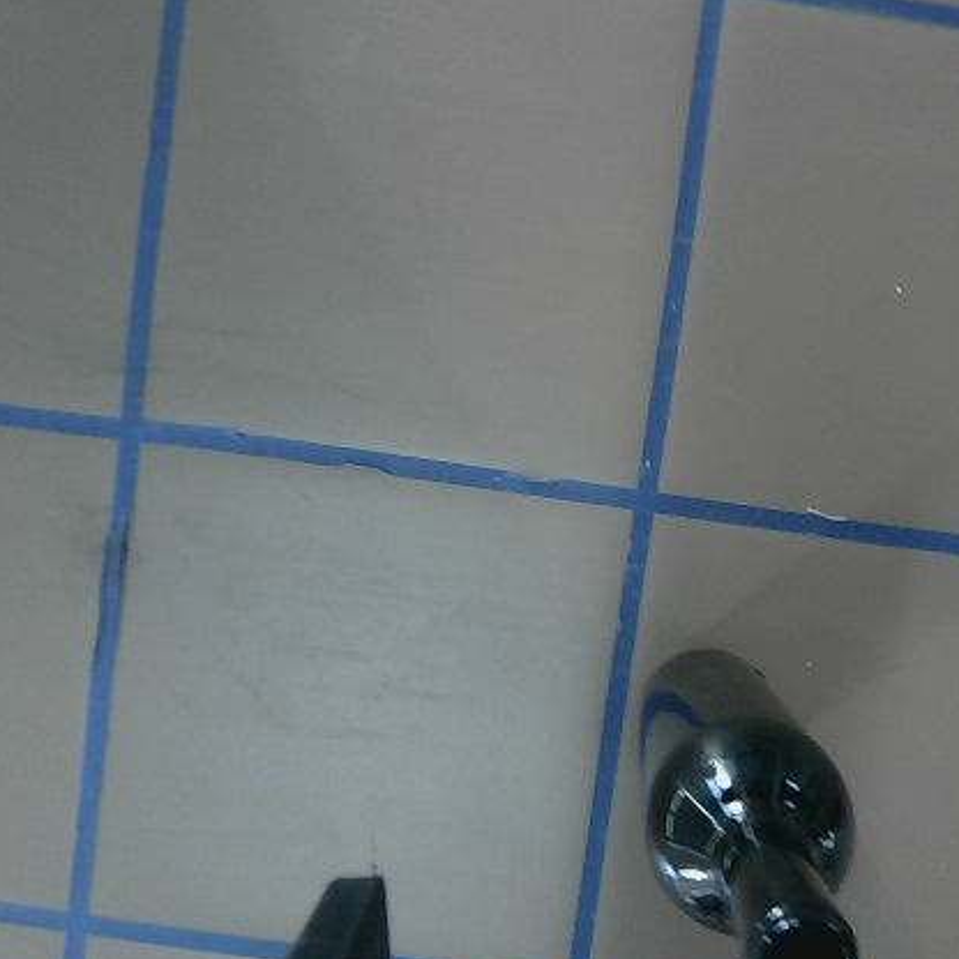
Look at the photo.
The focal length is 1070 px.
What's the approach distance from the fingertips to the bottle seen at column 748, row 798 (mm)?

176 millimeters along the approach axis.

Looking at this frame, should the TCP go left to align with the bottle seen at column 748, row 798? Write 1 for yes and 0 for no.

0

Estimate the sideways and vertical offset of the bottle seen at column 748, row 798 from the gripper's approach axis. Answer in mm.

Shift 27 millimeters to the right and 52 millimeters down.

